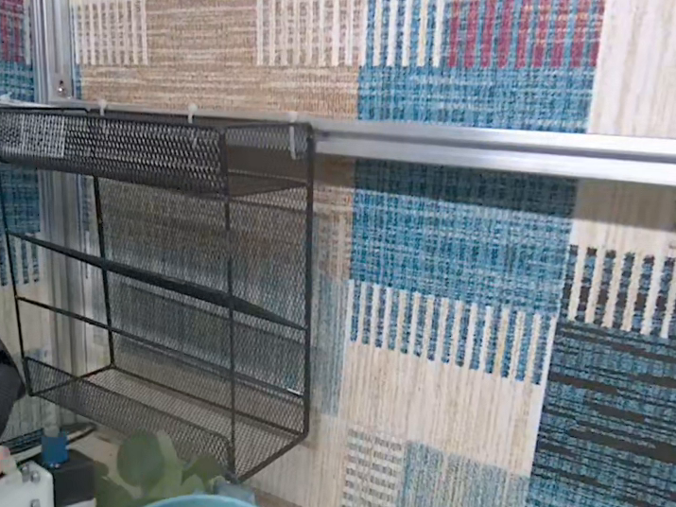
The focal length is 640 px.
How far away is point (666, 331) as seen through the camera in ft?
1.69

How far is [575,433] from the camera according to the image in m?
0.55

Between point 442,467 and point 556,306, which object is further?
point 442,467

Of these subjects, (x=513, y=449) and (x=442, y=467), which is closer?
(x=513, y=449)

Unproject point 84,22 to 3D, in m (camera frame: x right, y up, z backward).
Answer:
(-0.301, 0.250, -0.822)

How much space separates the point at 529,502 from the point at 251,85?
1.586 ft

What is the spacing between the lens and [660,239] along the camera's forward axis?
0.51 meters

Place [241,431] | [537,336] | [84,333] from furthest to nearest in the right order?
1. [84,333]
2. [241,431]
3. [537,336]

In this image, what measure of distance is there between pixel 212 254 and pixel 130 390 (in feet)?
0.73

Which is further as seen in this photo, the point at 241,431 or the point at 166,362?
the point at 166,362

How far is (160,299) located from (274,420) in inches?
8.48

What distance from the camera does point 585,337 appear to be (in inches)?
21.53

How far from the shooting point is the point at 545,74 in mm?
547

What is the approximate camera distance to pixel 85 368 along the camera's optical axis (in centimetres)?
86.8

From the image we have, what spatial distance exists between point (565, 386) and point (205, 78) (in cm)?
48.0

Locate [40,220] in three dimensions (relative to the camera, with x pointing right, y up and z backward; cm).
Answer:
(-38.6, 3.4, -85.4)

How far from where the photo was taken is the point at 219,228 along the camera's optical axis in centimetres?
74.7

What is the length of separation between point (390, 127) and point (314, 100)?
0.12 meters

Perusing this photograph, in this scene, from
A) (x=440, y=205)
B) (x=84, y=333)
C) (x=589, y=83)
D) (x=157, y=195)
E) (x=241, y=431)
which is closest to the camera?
(x=589, y=83)

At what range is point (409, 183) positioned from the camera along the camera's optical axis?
0.62 m

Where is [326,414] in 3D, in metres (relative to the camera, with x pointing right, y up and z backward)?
(-0.012, -0.170, -0.692)

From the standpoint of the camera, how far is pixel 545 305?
1.850 ft

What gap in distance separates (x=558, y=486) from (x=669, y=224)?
0.23 m
